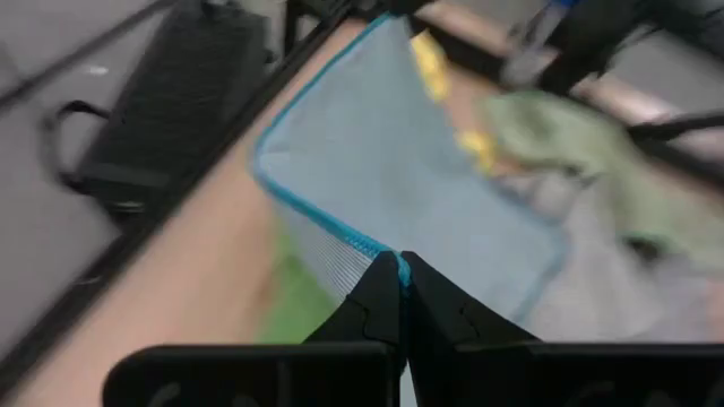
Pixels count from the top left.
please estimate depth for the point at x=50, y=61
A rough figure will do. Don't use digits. fifty-seven inches
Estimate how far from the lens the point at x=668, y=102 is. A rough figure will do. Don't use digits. twenty-eight inches
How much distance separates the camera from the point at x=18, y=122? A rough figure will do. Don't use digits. fifty-one inches
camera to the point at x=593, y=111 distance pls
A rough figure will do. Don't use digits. twenty-four inches
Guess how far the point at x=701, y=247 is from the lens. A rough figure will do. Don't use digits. twenty inches
